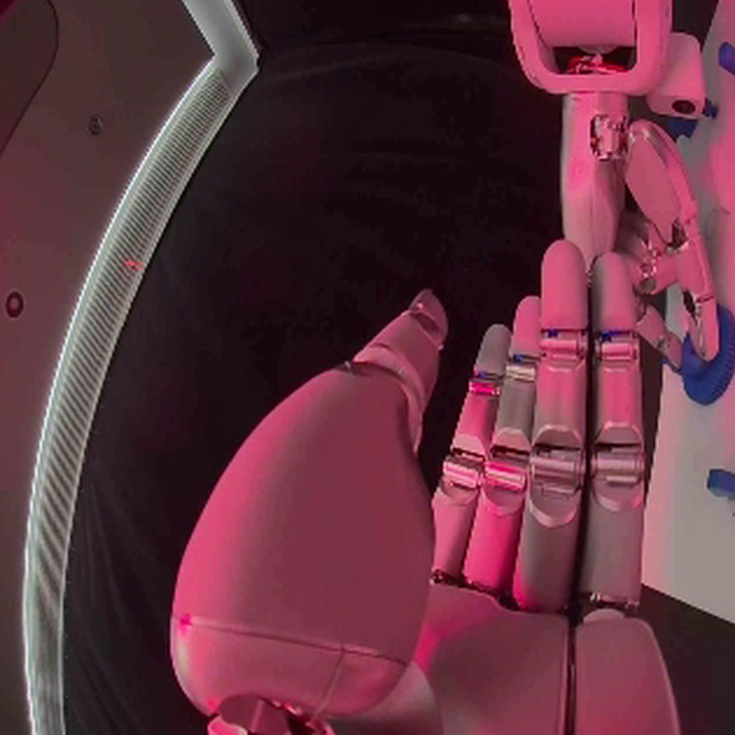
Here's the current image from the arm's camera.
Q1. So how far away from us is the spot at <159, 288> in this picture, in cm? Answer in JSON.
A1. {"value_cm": 112.0}

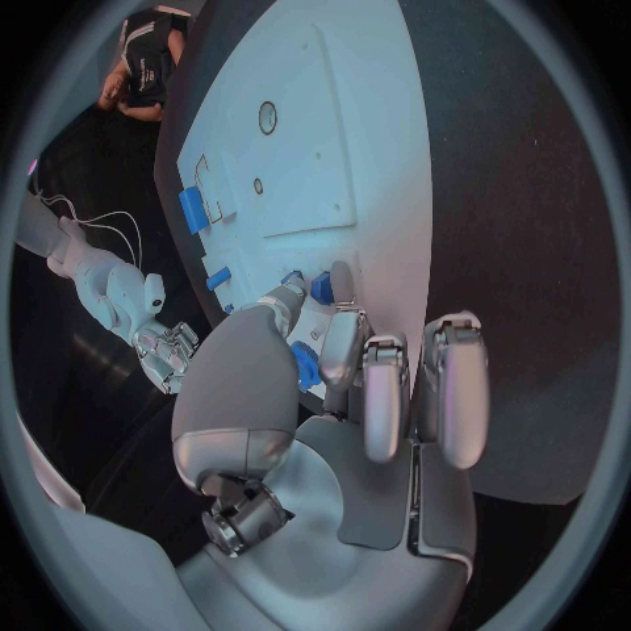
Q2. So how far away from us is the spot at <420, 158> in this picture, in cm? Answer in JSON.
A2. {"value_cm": 7.8}

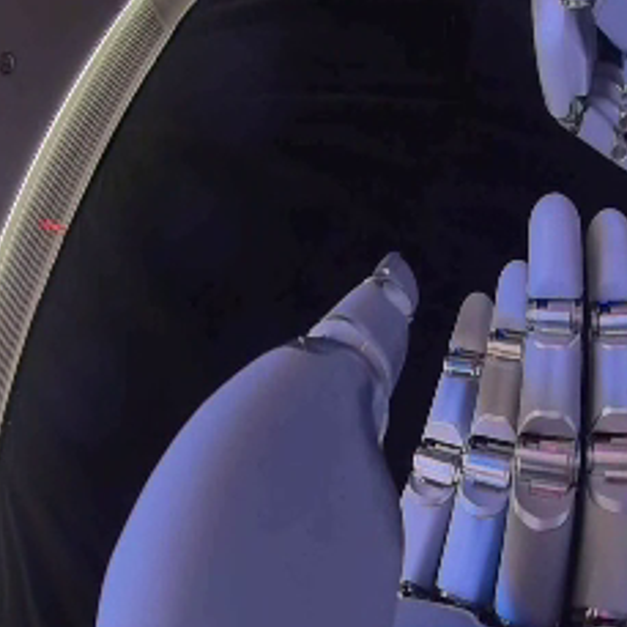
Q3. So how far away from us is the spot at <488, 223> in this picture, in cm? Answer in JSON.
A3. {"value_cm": 62.9}

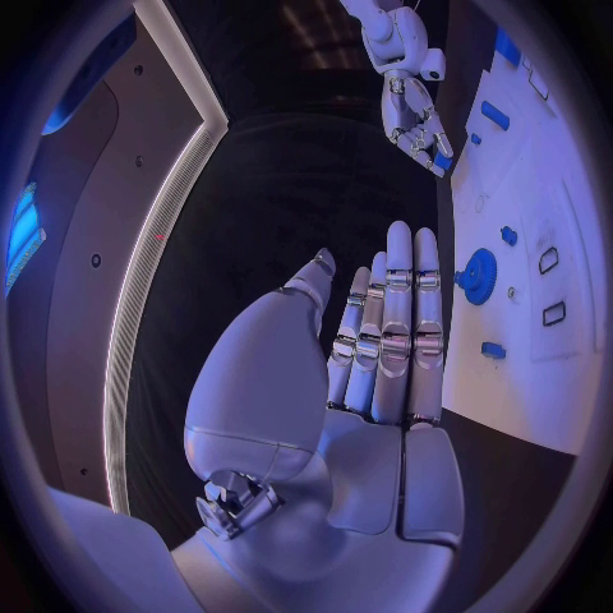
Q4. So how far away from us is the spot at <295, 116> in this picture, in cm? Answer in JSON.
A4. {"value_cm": 89.1}

